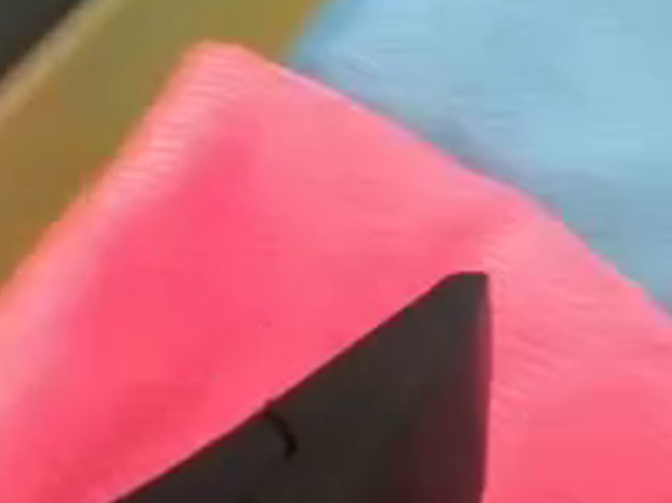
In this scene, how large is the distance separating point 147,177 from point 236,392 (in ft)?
0.094

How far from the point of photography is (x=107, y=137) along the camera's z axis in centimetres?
16.2

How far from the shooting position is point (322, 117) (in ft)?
0.487

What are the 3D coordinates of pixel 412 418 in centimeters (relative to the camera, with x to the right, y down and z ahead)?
(0.6, 1.1, 7.6)

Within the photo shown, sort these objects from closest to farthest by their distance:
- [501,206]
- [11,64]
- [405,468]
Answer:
[405,468], [501,206], [11,64]

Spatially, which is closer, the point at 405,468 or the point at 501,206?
the point at 405,468

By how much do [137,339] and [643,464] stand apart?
6.3 centimetres

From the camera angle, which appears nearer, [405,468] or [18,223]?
[405,468]

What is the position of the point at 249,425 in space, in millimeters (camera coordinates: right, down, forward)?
(-5, 11, 77)

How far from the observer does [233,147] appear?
0.143 meters

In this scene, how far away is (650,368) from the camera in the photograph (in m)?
0.136

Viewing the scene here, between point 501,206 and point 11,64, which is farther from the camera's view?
point 11,64

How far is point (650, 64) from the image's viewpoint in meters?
0.163

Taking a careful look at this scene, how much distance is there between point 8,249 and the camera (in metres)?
0.156

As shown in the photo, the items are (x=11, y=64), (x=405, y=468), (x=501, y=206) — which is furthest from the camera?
(x=11, y=64)

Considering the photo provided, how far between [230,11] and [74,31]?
2.4 centimetres

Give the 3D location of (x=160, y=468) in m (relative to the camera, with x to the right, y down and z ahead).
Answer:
(-0.019, 0.025, 0.138)

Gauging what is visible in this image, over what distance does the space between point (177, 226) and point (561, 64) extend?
6.3cm

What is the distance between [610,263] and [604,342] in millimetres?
17

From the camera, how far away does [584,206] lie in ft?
0.509

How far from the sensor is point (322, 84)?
163 millimetres

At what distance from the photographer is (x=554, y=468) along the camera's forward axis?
5.22 inches
